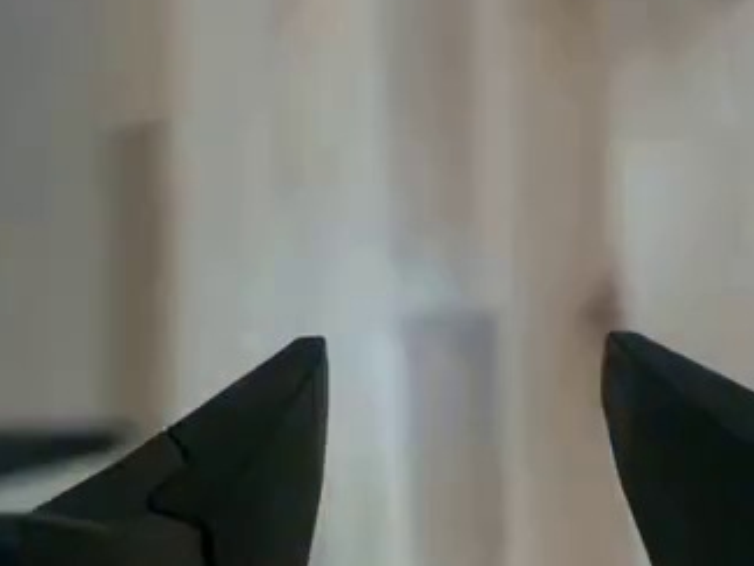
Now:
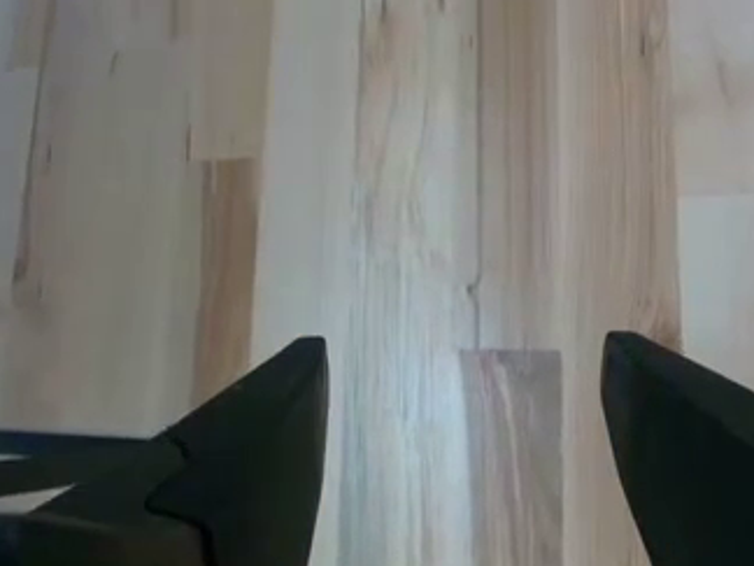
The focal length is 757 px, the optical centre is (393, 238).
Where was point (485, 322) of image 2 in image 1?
[415, 289]
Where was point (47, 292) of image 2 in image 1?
out of view
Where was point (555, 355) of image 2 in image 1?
[488, 318]
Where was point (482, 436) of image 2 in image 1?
[418, 408]
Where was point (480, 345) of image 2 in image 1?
[410, 313]
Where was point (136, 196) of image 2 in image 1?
[35, 170]
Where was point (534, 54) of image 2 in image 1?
out of view
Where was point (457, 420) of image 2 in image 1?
[391, 392]
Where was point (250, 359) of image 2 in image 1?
[170, 340]
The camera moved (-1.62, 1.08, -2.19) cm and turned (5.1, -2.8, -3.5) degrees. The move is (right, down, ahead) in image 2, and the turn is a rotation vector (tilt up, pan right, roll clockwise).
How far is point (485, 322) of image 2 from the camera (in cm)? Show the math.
In image 1: (415, 289)
Lens distortion: small
Corrected for the turn = (415, 289) rotated by (-5.1, 2.8, 3.5) degrees = (447, 360)
Disparity in x = 447 - 485 = -38 px
Pixels from centre = 447 - 393 = 54 px
Depth = (focal length * move right - pixels from centre * move ahead) / disparity = (757 * (-1.62) - 54 * (-2.19)) / (-38) = (-1226.34 - (-118.26)) / (-38) = -1108.08 / (-38) = 29.2 cm
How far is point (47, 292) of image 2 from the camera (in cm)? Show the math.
In image 1: out of view, so can't triangulate
Depth ~ 36.2 cm
